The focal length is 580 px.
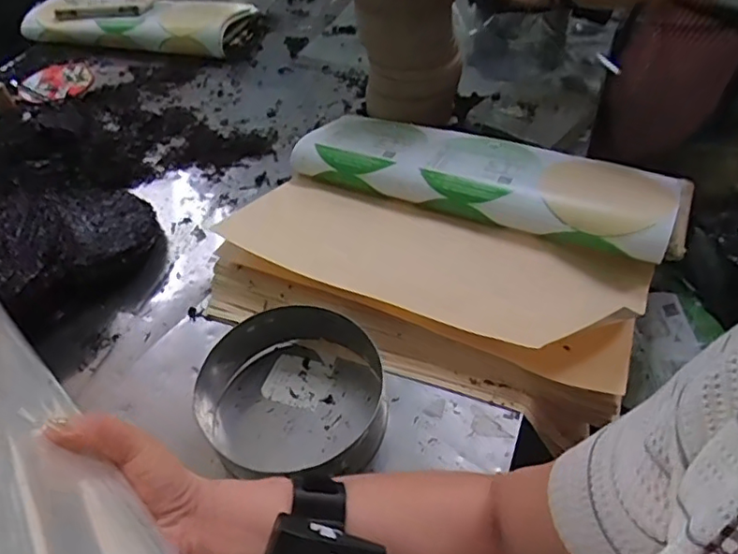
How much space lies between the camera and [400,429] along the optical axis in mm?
576

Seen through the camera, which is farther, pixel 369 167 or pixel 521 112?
pixel 521 112

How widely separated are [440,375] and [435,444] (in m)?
0.07

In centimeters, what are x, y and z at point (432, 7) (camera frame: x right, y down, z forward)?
(9.0, -38.4, 82.5)

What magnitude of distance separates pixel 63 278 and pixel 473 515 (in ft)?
1.80

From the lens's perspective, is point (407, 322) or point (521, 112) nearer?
point (407, 322)

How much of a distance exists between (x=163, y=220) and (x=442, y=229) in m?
0.40

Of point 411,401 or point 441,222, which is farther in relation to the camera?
point 441,222

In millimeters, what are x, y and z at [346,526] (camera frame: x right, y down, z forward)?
(-15, 163, 379)

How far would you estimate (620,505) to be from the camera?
0.27 m

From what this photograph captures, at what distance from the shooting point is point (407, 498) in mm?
398

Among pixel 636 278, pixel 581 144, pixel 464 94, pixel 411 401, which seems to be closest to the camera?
pixel 411 401

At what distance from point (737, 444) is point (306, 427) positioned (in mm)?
431

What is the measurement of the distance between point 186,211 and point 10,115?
18.72 inches

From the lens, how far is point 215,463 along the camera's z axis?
22.24 inches

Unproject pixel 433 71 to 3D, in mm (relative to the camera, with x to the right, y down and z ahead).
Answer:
(97, -311, 876)

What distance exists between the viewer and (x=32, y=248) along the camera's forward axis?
2.193 ft

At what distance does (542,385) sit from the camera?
577mm

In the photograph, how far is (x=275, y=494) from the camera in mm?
390

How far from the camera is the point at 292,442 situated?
0.57 meters

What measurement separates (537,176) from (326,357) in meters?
0.36

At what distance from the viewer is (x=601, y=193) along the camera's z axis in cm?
72.6

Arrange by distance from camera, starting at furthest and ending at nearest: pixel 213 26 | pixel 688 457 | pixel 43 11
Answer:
1. pixel 43 11
2. pixel 213 26
3. pixel 688 457
